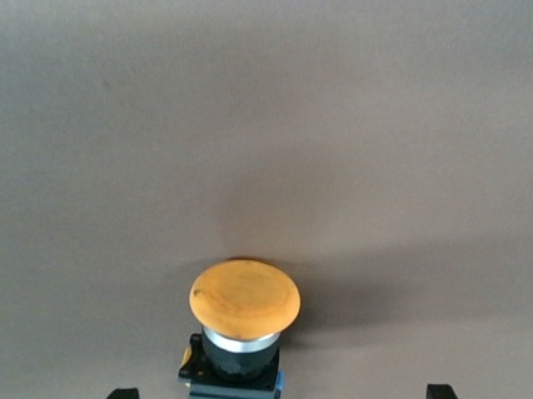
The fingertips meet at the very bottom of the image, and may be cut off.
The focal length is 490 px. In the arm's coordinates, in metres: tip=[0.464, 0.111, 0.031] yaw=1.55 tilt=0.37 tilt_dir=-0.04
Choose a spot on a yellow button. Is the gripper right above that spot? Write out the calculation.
Yellow button: pixel (244, 299)
Going straight down, the gripper lands at: (292, 319)
Offset right in the picture ≈ -0.015 m
Offset up in the picture ≈ 0.028 m
Picture right, in the arm's axes = (cos(yaw), sin(yaw)) = (cos(1.55), sin(1.55)) = (0.021, 1.000)
Picture up, in the arm's axes = (-sin(yaw), cos(yaw)) = (-1.000, 0.021)
Move = offset right × picture right + offset up × picture up = -0.015 × (0.021, 1.000) + 0.028 × (-1.000, 0.021) = (-0.028, -0.014) m
New position = tip + move = (0.464, 0.111) + (-0.028, -0.014) = (0.436, 0.097) m
Length of the move = √((-0.028)² + (-0.014)²) = 0.031 m
Lined up (within 0.02 m)? 0.031 ≥ 0.02, so no
